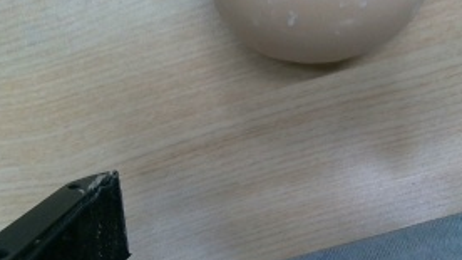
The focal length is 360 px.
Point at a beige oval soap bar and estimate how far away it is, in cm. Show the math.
Location: (307, 19)
Endpoints: (226, 20), (409, 20)
Span in the image = 409 - 226 = 183 px
Actual span ~ 4.2 cm
Depth = focal length * actual span / span in the image = 360 * 4.2 / 183 = 8.3 cm
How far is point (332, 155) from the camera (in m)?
0.112
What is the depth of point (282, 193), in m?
0.116
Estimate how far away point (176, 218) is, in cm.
11.7
